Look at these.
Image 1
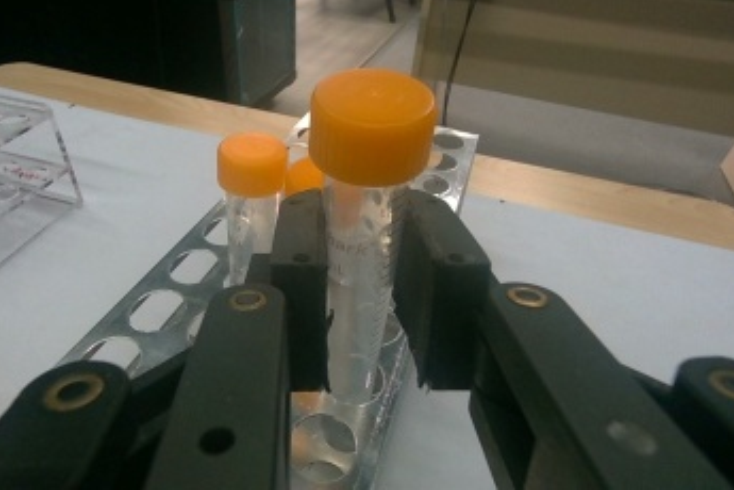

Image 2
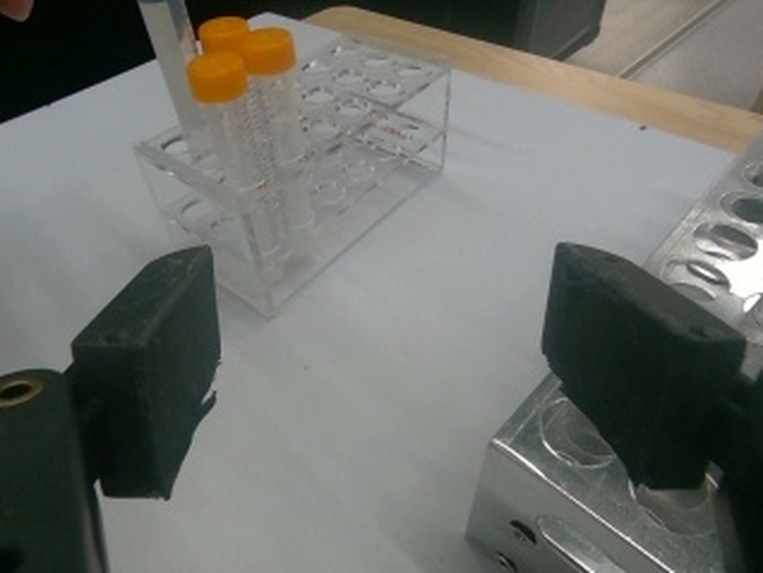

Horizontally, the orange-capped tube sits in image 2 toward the left.
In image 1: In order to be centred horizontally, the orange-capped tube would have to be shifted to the right.
